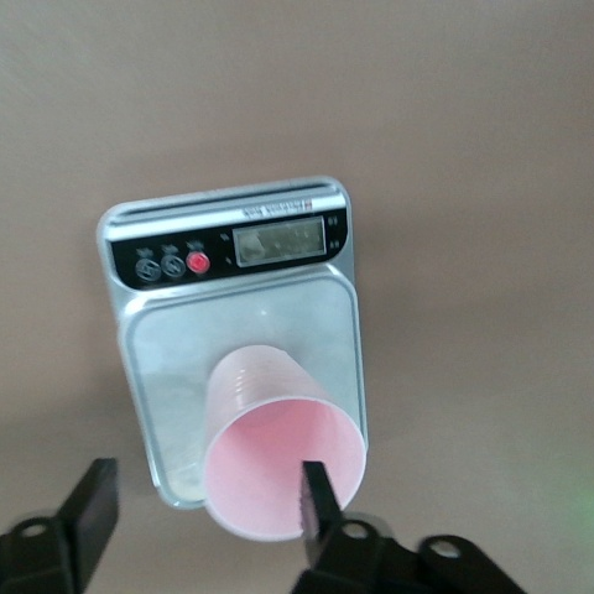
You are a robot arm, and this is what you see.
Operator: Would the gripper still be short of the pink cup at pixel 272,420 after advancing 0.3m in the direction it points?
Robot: no
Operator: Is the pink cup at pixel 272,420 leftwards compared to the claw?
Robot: no
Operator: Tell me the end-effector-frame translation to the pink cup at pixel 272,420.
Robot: right: 0.031m; down: 0.020m; forward: 0.125m
